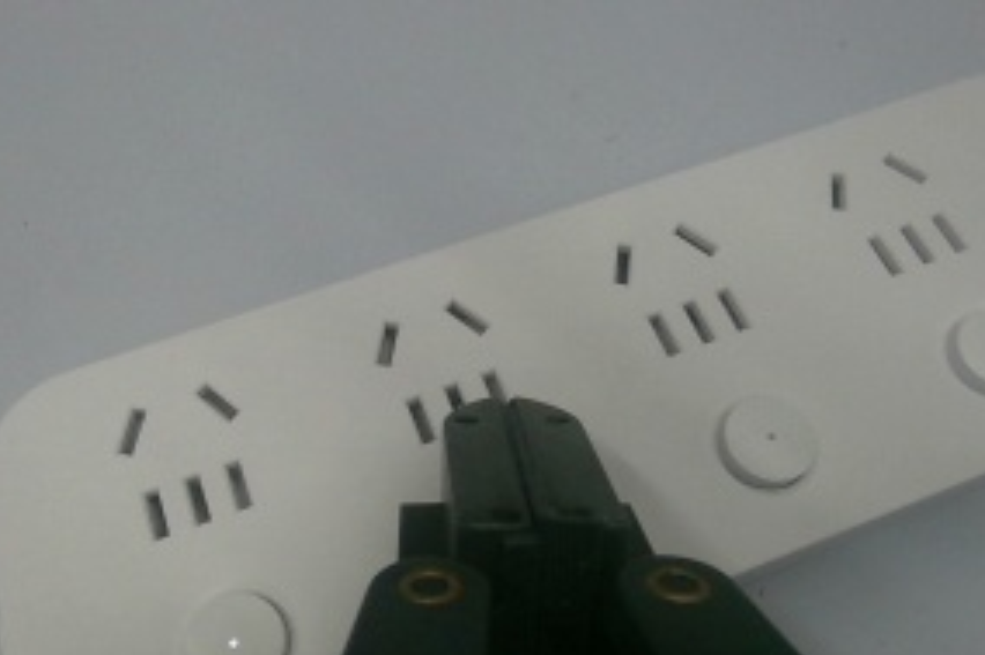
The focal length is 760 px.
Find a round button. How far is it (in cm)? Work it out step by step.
Position in the image: (241, 635)
Edges: (190, 629), (288, 652)
Span in pixels = sqrt((288 - 190)**2 + (652 - 629)**2) = 101 px
Real span ~ 1.4 cm
Distance = focal length * real span / span in pixels = 760 * 1.4 / 101 = 10.5 cm
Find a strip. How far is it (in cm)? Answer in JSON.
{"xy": [296, 469], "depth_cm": 11.4}
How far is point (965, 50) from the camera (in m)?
0.185
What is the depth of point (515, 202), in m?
0.168
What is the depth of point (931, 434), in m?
0.115
